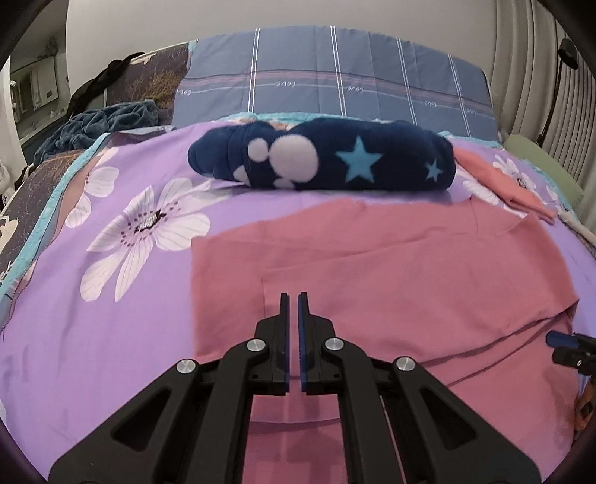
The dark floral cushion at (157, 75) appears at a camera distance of 25.1 inches.
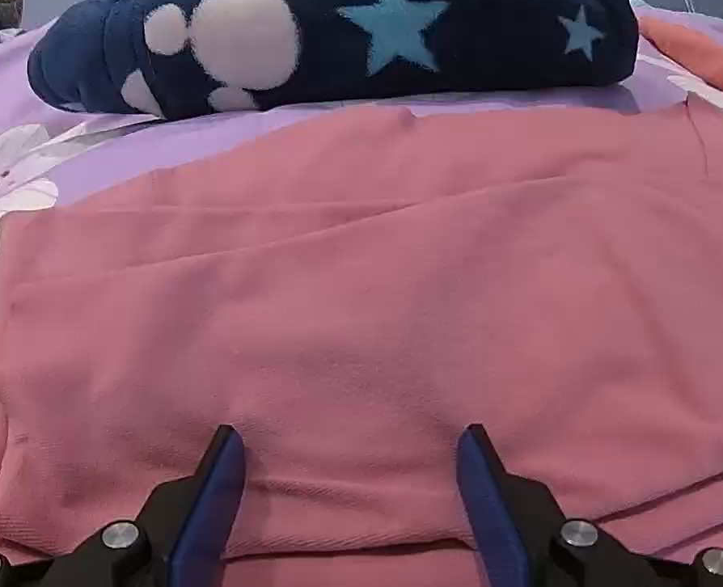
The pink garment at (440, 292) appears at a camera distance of 5.3 inches.
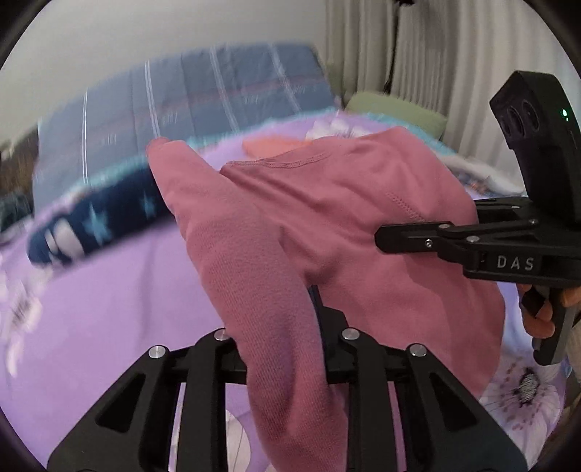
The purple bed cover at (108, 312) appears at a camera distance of 6.7 inches.
